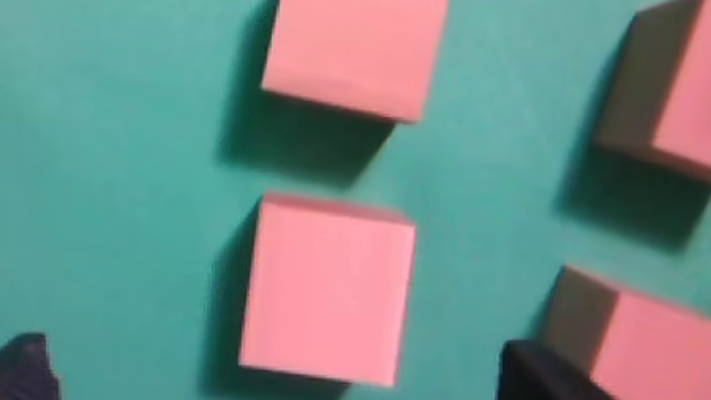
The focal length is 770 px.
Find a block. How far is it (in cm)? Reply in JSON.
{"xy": [359, 29], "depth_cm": 14.7}
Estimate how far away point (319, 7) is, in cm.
14.7
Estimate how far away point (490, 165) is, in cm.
17.3
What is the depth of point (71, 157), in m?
0.174
